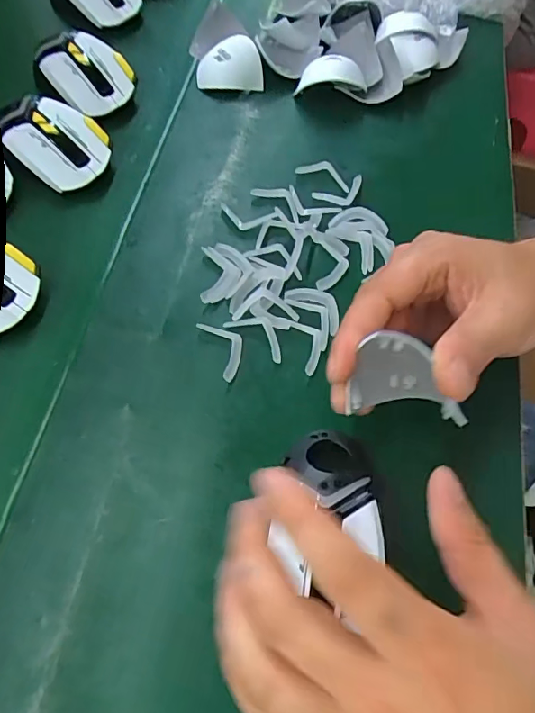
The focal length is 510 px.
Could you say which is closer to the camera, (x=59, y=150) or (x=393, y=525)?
(x=393, y=525)

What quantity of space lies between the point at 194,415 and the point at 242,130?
25.7 cm

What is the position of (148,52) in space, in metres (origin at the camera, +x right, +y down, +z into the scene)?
(-0.114, -0.289, 0.484)

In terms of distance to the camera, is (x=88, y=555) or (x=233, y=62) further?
(x=233, y=62)

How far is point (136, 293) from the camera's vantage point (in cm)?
36.4

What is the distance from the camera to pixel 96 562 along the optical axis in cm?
28.3

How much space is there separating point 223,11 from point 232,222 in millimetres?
229

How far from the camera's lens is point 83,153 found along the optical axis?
0.397 metres

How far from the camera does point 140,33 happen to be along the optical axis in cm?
50.4

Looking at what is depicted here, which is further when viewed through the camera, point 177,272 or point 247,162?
point 247,162

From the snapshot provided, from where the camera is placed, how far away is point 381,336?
0.785 feet

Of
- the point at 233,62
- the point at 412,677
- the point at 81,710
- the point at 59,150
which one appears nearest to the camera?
the point at 412,677

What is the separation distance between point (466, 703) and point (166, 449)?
0.202 m

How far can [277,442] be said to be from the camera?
320 millimetres

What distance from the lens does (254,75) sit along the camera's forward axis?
17.70 inches

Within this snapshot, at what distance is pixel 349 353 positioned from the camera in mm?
251

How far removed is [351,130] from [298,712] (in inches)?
16.81

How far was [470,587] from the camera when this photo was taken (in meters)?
0.213

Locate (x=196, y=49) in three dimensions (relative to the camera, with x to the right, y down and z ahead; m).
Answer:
(-0.065, -0.284, 0.468)

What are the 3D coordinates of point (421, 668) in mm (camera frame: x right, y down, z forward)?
(54, 109, 177)

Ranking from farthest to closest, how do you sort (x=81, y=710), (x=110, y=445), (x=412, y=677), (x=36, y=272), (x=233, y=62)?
(x=233, y=62)
(x=36, y=272)
(x=110, y=445)
(x=81, y=710)
(x=412, y=677)

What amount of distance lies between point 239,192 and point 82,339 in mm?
170

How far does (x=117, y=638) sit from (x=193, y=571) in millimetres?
50
